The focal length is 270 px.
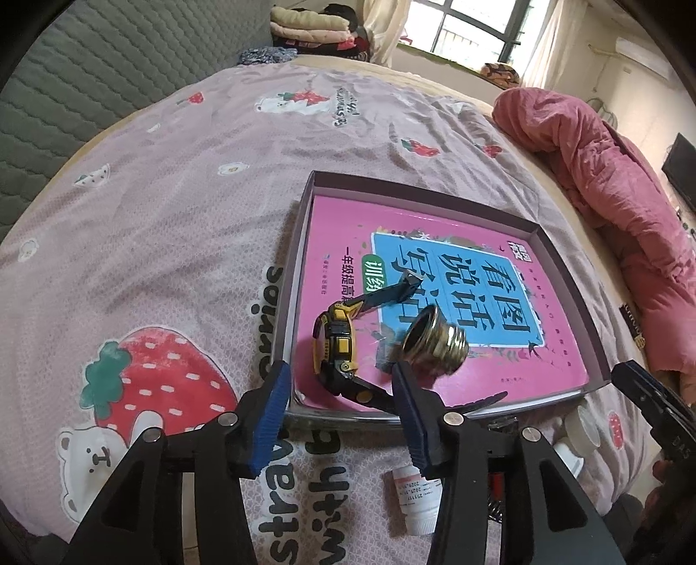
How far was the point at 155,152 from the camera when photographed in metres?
0.26

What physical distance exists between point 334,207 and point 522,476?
0.840 feet

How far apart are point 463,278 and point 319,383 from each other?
0.16 meters

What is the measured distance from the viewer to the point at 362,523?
0.374 feet

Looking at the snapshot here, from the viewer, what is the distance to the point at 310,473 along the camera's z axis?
0.420 ft

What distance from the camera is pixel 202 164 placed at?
262 mm

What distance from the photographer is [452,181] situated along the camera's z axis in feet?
1.16

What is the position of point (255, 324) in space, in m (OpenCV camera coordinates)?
(-0.059, 0.018, 0.174)

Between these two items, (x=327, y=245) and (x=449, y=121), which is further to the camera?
(x=449, y=121)

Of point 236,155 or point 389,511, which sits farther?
point 236,155

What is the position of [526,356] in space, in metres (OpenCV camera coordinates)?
(0.159, 0.051, 0.190)

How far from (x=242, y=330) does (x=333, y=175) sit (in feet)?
0.58

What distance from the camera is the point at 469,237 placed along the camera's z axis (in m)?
0.27

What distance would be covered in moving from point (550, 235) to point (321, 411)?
465mm

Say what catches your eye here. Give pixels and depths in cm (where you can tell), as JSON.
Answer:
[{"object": "pink book", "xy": [544, 361], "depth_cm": 19.0}, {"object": "small white bottle", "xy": [416, 500], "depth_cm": 11.3}, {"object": "shallow box", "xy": [304, 244]}, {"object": "blurred brass threaded fitting", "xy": [435, 343], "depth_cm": 14.0}]

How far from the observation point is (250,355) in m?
0.16

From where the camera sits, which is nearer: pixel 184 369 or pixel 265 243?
pixel 184 369

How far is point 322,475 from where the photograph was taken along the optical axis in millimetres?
129
